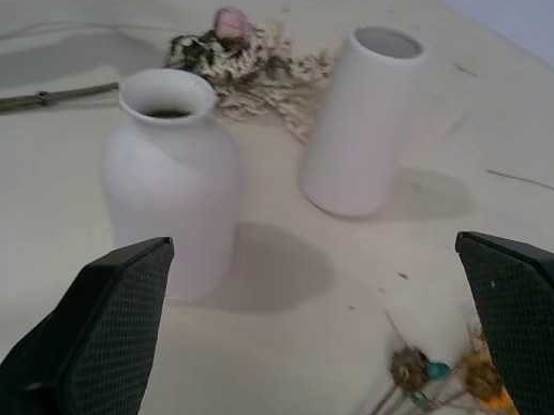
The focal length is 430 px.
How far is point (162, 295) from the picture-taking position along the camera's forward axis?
0.098 metres

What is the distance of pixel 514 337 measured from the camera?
0.259 feet

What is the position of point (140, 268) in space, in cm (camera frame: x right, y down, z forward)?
(-2.6, 1.2, 8.2)

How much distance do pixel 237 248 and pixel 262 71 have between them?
6.92 inches

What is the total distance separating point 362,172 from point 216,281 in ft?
0.436

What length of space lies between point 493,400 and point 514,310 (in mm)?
205

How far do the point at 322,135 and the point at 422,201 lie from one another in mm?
123

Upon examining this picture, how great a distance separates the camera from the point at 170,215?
220 mm

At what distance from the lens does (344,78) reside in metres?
0.286

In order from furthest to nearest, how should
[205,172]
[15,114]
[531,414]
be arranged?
1. [15,114]
2. [205,172]
3. [531,414]

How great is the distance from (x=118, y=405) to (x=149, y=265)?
0.027 meters

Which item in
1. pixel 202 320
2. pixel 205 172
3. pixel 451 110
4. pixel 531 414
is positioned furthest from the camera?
pixel 451 110

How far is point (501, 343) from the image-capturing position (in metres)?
0.083

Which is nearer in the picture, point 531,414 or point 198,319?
point 531,414

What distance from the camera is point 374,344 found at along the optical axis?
27.6cm

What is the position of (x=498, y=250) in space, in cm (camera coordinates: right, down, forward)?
(4.5, 0.9, 8.5)

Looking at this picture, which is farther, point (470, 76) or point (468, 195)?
point (470, 76)

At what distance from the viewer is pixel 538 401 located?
7.1cm

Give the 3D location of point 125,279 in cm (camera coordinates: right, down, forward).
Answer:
(-2.7, 1.3, 7.5)

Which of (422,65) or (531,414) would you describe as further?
(422,65)

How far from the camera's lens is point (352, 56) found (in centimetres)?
27.4

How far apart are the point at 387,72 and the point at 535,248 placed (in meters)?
0.210

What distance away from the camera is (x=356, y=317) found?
288 millimetres
